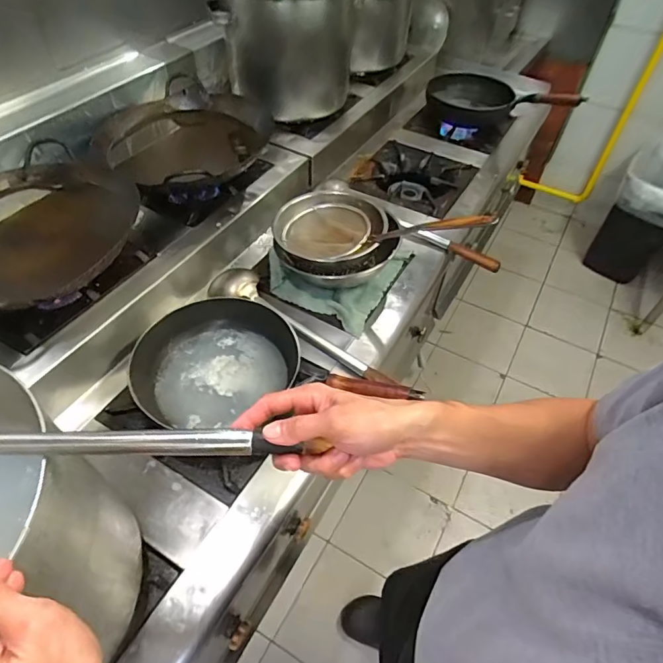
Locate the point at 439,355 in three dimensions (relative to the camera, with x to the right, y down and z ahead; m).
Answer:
(0.445, 0.099, 1.895)

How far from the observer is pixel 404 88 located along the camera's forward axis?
5.139ft

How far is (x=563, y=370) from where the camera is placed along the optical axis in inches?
74.40

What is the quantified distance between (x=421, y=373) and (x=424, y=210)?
2.470ft

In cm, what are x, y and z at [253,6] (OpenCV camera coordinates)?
(-17.5, -73.1, 103.8)

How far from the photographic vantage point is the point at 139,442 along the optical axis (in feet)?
1.316

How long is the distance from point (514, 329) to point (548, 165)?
0.893 meters

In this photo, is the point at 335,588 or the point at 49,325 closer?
the point at 49,325

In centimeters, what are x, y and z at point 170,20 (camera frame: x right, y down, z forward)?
(-45.5, -87.6, 130.0)

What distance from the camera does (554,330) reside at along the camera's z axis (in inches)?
81.44

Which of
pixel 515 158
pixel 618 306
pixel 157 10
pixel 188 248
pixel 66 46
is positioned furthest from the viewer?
pixel 618 306

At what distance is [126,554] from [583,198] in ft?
8.746

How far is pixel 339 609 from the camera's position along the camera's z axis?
4.422 ft

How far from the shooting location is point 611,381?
1.858 m

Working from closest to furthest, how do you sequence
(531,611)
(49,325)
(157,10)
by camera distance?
(531,611)
(49,325)
(157,10)

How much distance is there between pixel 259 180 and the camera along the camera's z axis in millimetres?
1146

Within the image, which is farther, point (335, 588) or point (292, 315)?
point (335, 588)

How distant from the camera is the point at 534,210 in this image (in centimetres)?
250.6

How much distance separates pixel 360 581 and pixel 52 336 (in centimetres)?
112.2

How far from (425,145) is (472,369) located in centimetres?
89.4

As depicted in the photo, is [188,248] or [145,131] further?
[145,131]

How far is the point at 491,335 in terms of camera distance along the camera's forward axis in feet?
6.596

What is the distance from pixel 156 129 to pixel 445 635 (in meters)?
1.236
